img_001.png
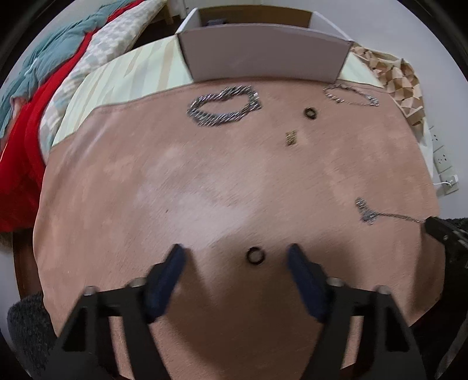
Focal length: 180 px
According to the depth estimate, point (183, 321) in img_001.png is 0.11 meters from the camera.
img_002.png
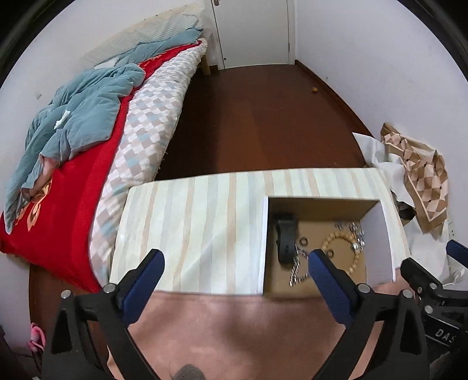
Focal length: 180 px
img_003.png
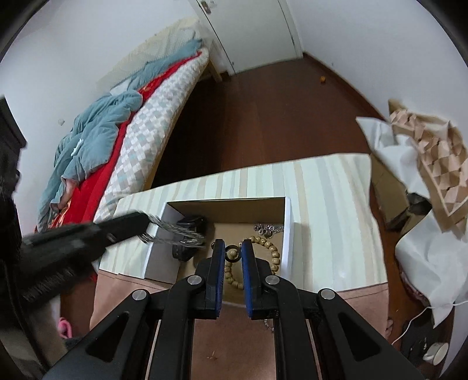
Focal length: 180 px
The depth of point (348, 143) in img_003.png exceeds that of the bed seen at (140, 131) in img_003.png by 0.17 meters.
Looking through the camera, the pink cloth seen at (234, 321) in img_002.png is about 0.21 meters away.
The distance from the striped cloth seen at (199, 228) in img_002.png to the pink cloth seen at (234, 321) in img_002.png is 0.16 meters.
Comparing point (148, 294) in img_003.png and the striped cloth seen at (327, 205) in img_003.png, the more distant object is the striped cloth seen at (327, 205) in img_003.png.
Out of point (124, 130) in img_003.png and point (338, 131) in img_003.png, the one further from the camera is point (338, 131) in img_003.png.
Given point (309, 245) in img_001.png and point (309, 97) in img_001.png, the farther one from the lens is point (309, 97) in img_001.png.
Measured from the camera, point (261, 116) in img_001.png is 0.15 meters away.
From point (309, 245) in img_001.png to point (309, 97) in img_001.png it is 0.15 meters.
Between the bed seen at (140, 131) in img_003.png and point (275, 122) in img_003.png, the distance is 0.80 meters.
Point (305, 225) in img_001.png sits 0.13 meters from the camera.
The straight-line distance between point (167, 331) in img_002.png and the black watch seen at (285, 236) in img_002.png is 0.23 meters.
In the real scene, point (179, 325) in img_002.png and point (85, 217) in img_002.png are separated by 0.27 meters, point to point.
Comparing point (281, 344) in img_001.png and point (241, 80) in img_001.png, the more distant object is point (241, 80) in img_001.png.
